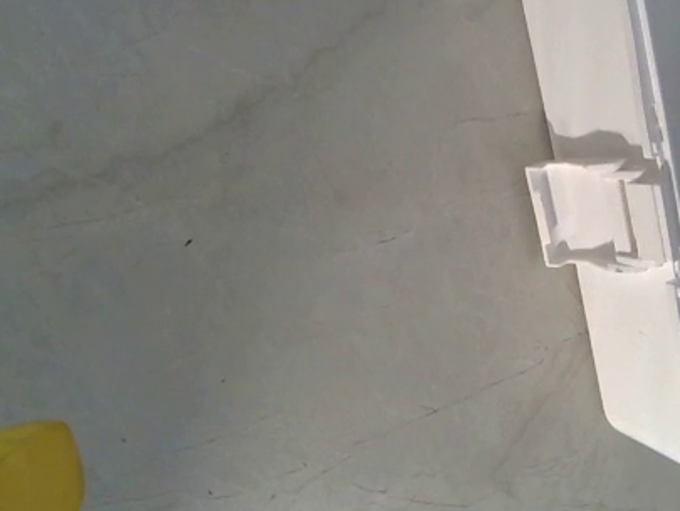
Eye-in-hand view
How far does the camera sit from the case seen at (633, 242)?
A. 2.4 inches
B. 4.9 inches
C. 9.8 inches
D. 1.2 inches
C.
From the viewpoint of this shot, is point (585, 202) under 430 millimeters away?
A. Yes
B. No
A.
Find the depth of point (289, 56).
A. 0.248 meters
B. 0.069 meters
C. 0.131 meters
A.
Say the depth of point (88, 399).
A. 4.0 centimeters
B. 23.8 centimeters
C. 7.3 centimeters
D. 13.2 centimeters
B.
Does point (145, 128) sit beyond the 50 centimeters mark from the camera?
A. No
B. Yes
A.
